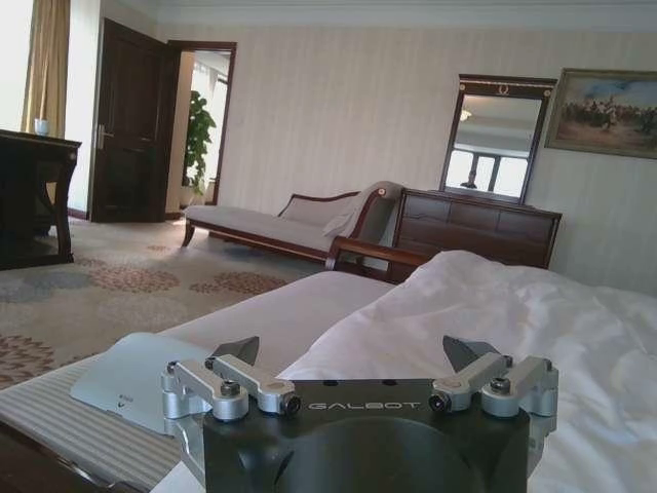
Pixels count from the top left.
Question: Which of point (507,25) and point (13,109) is at the greater distance from the camera?
Answer: Point (13,109)

Question: Point (590,347) nearer to the lens than point (32,423)? Reply YES or NO.
Answer: NO

Question: how far away is point (201,54) from the camera in this shot
I need it in m. Roughly is fine.
Answer: Approx. 4.6 metres

Question: Say which is more distant from the camera: point (269,133) or point (630,177).
Answer: Point (269,133)

Question: How far is point (630,177) to point (507,25), in m? Roughly is fine.
Answer: Approx. 1.5 metres

Question: Measure point (32,423) to point (13,109), straight line. I need it in m. Roughly is fine.
Answer: Approx. 4.5 metres

